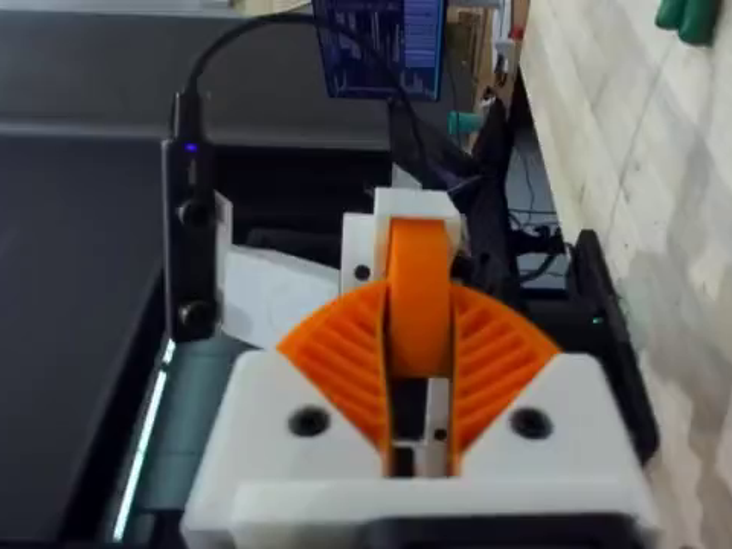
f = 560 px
Relative to the camera, the surface at (104, 93) sits at a depth of 9 feet.
Depth comparison of the surface at (112, 176) and the surface at (517, 46): the farther is the surface at (112, 176).
In this image, the depth of the surface at (83, 256) is roughly 9 feet.
Looking through the camera, the surface at (16, 427) is about 7 feet away.
Along the camera's viewing axis, the surface at (415, 66) is 5 feet out.
Between the surface at (104, 93) and the surface at (415, 66), the distance is 6 feet.
